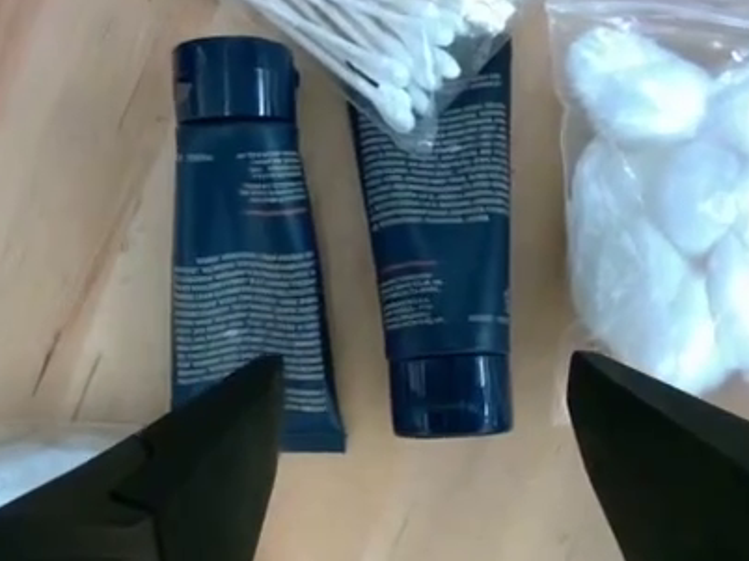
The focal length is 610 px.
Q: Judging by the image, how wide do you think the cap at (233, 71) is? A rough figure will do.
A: I'd put it at 2 centimeters.
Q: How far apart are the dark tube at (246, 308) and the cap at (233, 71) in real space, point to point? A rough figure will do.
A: It comes to 5 centimeters.
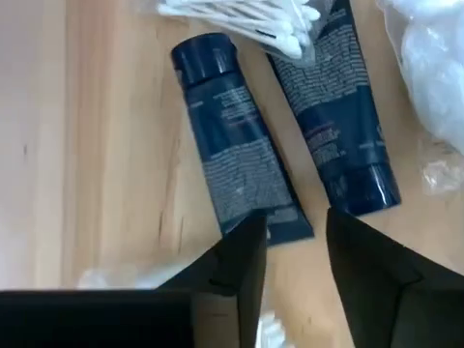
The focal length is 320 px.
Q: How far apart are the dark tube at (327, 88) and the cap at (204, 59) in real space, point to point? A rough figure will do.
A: It comes to 5 centimeters.
